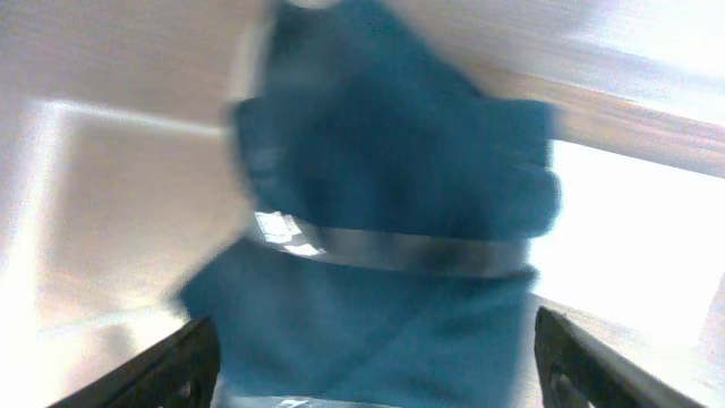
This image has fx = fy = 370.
How much more must the gripper move forward for its fingers to be level with the dark garment at (381, 149) in cm?
Approximately 9.8 centimetres.
Does the direction the gripper faces take it within 0.95 centimetres of the dark garment at (381, 149)? Reply YES or NO.
NO.
